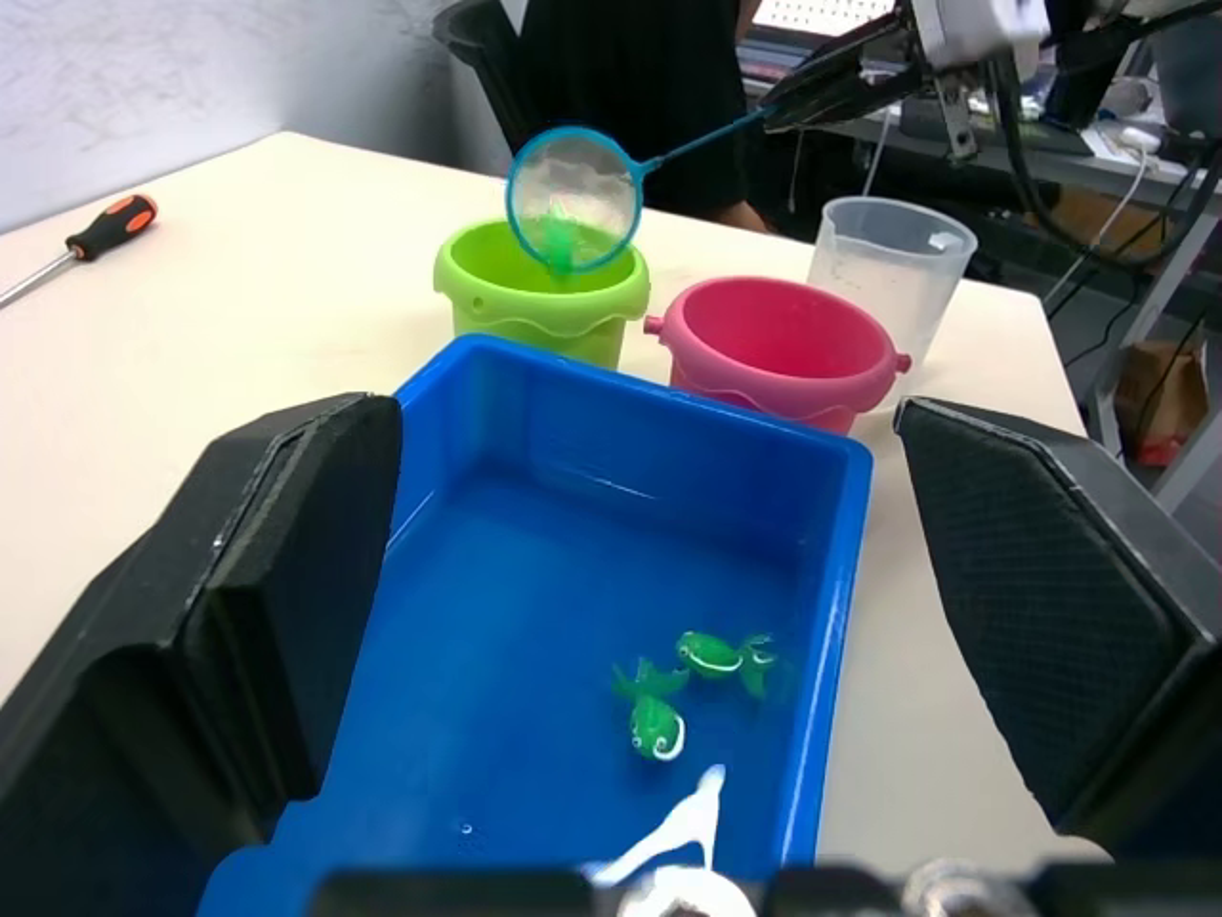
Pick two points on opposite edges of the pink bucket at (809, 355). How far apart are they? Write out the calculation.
Physical span ~ 11.9 cm
Opposite edges: (665, 315), (895, 380)
Span in pixels = sqrt((895 - 665)**2 + (380 - 315)**2) = 239 px
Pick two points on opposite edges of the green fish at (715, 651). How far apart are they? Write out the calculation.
Physical span ~ 3.7 cm
Opposite edges: (678, 640), (769, 669)
Span in pixels = sqrt((769 - 678)**2 + (669 - 640)**2) = 96 px
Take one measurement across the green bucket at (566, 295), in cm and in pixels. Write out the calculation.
Physical span ~ 11.1 cm
Opposite edges: (436, 268), (643, 312)
Span in pixels = sqrt((643 - 436)**2 + (312 - 268)**2) = 212 px
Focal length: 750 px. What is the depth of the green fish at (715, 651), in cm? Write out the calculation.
Depth = focal length * physical span / span in pixels = 750 * 3.7 / 96 = 28.9 cm
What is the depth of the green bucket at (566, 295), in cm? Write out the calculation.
Depth = focal length * physical span / span in pixels = 750 * 11.1 / 212 = 39.3 cm
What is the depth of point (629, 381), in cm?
34.1
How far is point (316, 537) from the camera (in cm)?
6.8
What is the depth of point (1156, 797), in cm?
6.1
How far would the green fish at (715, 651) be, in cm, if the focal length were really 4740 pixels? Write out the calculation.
Depth = focal length * physical span / span in pixels = 4740 * 3.7 / 96 = 182.7 cm
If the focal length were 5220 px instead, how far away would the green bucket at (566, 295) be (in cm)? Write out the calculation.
Depth = focal length * physical span / span in pixels = 5220 * 11.1 / 212 = 273.3 cm
